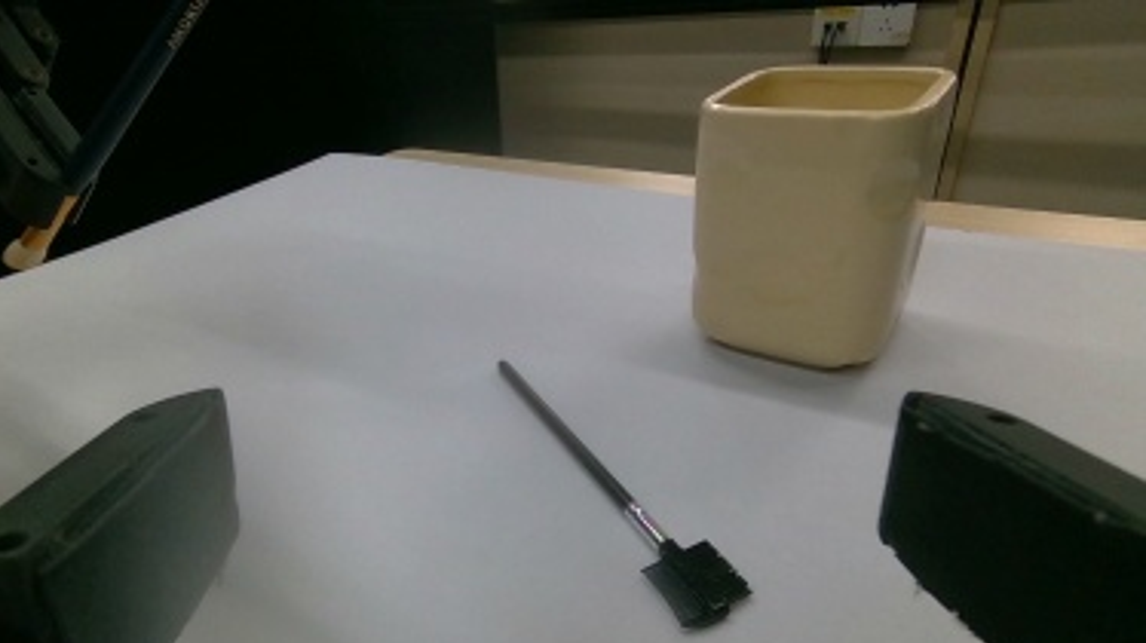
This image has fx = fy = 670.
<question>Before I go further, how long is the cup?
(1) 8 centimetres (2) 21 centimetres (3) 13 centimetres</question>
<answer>(3) 13 centimetres</answer>
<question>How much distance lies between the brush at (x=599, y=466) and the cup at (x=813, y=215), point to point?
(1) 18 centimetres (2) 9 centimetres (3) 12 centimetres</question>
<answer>(3) 12 centimetres</answer>
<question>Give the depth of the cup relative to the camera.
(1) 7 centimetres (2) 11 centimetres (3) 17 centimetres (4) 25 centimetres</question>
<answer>(4) 25 centimetres</answer>
